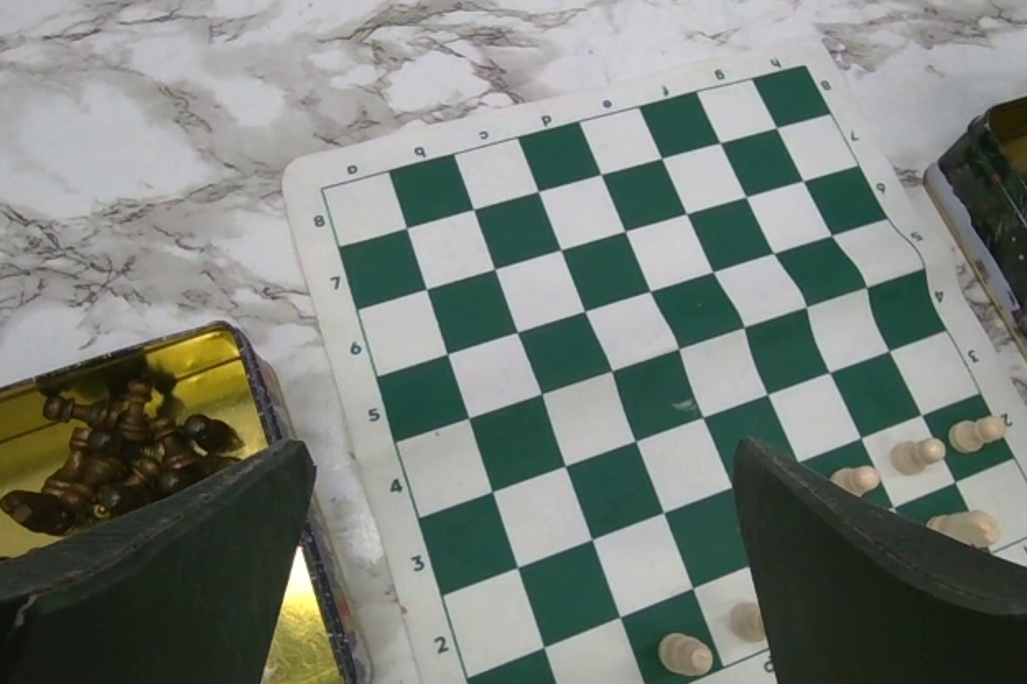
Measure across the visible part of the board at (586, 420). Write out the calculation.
Actual size: about 33.3 cm
Endpoints: (366, 486), (968, 307)
Size in the image = sqrt((968 - 366)^2 + (486 - 307)^2) = 628 px
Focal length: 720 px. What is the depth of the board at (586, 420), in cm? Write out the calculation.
Distance from the camera = focal length * actual size / size in the image = 720 * 33.3 / 628 = 38.2 cm
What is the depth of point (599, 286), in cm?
37.6
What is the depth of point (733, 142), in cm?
41.1
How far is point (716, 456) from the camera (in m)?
0.353
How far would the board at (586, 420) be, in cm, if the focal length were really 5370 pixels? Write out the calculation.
Distance from the camera = focal length * actual size / size in the image = 5370 * 33.3 / 628 = 284.7 cm
